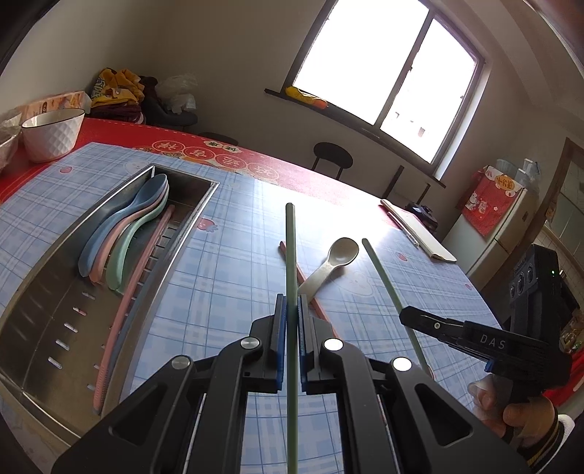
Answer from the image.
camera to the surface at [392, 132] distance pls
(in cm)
Roughly 138.6 cm from the viewpoint.
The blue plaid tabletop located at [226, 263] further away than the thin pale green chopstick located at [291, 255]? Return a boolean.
True
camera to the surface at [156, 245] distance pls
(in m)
Its depth is about 0.188 m.
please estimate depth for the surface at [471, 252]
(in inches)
Around 54.0 in.
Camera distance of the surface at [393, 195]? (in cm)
Close to 153.4 cm.
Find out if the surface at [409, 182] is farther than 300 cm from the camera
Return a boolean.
False
